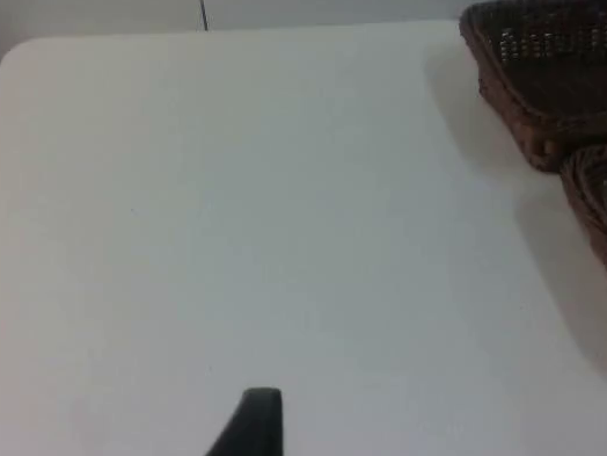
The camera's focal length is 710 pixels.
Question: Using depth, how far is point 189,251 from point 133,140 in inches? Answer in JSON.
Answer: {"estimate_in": 6.0}

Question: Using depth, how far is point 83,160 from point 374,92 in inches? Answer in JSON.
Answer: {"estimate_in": 11.1}

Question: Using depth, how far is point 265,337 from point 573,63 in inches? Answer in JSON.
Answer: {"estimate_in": 16.2}

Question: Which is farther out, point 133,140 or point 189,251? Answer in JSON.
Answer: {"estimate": "point 133,140"}

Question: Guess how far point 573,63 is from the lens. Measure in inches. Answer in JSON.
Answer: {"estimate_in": 27.0}

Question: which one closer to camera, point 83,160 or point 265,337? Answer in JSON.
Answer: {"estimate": "point 265,337"}

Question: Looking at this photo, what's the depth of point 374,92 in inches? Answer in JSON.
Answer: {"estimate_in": 27.4}

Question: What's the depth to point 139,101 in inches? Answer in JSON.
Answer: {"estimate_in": 27.5}

